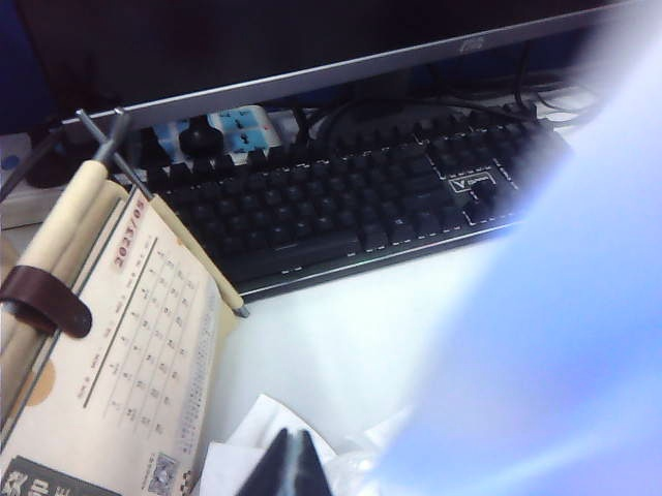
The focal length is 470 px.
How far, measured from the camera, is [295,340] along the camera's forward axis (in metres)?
0.349

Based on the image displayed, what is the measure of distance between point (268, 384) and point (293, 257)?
9.5 cm

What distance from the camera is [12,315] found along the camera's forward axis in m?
0.180

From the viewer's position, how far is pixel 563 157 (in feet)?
1.444

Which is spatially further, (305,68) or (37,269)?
(305,68)

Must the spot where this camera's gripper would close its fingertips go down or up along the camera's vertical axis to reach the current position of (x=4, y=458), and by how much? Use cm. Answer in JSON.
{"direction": "down", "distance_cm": 3.7}

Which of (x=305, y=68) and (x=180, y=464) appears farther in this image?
(x=305, y=68)

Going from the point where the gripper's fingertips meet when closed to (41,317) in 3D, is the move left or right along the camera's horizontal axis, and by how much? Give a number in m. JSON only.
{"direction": "left", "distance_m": 0.112}

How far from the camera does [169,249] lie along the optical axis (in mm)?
275

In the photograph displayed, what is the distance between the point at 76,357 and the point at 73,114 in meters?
0.144

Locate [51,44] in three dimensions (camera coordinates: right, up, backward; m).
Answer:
(-0.148, 0.105, -0.240)

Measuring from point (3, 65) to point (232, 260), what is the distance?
269mm

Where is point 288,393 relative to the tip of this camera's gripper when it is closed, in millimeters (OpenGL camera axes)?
(-26, -61, -227)

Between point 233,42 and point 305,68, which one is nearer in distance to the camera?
point 233,42

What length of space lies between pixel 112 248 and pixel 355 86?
1.071ft

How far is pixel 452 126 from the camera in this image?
0.457 meters

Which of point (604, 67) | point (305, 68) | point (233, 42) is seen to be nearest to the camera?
point (233, 42)

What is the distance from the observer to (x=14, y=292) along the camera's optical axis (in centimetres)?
18.1

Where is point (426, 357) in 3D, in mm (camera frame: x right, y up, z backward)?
(64, -80, -347)

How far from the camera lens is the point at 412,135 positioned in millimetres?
447

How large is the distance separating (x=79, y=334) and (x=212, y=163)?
0.784ft

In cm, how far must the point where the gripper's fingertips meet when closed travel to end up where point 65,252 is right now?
16.2

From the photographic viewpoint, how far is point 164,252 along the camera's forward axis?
0.887 ft

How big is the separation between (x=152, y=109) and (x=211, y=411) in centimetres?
19.5

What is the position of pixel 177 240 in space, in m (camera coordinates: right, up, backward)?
(-0.098, 0.005, -0.283)

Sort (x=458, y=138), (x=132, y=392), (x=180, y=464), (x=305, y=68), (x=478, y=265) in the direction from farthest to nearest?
1. (x=458, y=138)
2. (x=478, y=265)
3. (x=305, y=68)
4. (x=180, y=464)
5. (x=132, y=392)

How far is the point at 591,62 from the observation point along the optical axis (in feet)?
2.113
